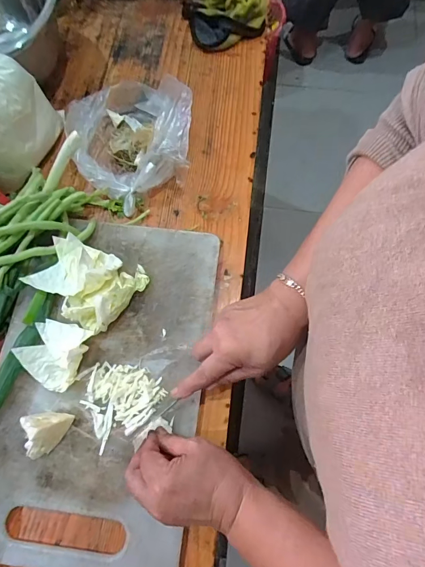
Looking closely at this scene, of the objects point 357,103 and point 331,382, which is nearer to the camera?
point 331,382

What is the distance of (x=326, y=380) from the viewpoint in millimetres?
228

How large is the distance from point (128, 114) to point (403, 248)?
0.485 metres

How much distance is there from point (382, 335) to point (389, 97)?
5.117 ft

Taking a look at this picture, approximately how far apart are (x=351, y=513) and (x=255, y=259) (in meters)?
1.085

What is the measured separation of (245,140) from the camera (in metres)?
0.547

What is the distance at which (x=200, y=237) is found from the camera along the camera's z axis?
484mm

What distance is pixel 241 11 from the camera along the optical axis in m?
0.581

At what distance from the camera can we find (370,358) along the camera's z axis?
8.19 inches

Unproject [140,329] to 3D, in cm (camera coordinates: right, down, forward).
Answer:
(-9.0, 5.7, 44.7)

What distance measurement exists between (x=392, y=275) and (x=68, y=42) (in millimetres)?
661

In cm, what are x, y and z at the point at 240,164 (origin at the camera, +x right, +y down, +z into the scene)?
(4.1, -17.6, 53.3)

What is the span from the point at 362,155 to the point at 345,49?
1.471 m

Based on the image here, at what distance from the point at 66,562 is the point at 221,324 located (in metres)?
0.292

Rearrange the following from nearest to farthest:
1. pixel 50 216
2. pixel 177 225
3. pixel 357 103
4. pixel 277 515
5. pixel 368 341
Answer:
pixel 368 341
pixel 277 515
pixel 50 216
pixel 177 225
pixel 357 103

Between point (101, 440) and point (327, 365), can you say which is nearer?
point (327, 365)

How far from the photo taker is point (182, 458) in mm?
343

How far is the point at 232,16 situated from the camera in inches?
23.09

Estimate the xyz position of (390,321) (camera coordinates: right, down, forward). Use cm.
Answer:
(9.9, 2.1, 20.2)

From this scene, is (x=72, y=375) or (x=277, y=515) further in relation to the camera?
(x=72, y=375)

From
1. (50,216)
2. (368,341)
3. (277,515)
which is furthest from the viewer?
(50,216)

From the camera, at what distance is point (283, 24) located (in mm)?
1306

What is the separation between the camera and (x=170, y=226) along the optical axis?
50.6 cm
